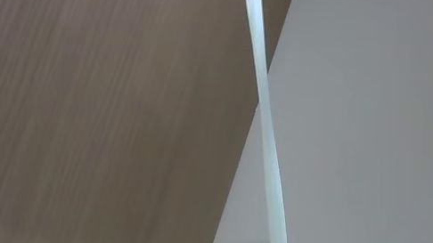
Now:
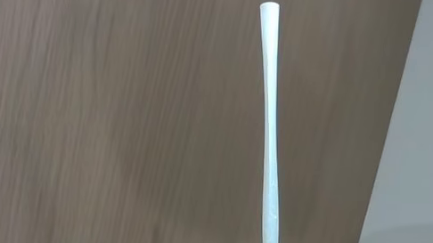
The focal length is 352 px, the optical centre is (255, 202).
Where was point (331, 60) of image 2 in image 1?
[192, 84]
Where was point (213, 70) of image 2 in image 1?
[64, 80]
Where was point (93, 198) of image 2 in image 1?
out of view
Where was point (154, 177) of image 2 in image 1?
out of view
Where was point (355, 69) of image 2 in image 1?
[216, 95]
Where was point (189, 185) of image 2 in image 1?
[31, 182]
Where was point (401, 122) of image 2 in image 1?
[259, 145]
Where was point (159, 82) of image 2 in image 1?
[1, 84]
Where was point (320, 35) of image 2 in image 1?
[180, 61]
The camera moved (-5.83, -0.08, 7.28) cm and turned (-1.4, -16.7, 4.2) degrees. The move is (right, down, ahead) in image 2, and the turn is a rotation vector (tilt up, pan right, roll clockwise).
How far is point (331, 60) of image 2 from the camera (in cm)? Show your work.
In image 1: (192, 84)
Lens distortion: small
With the camera's turn undone = (192, 84) rotated by (1.4, 16.7, -4.2) degrees = (286, 77)
Shift in x = 286 - 331 = -45 px
Pixels from centre = 286 - 255 = 31 px
Depth = (focal length * move right - pixels from centre * move ahead) / shift = (352 * (-5.83) - 31 * 7.28) / (-45) = (-2052.16 - 225.68) / (-45) = -2277.84 / (-45) = 50.6 cm
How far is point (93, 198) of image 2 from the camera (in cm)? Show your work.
In image 1: out of view, so can't triangulate
Depth ~ 28.2 cm
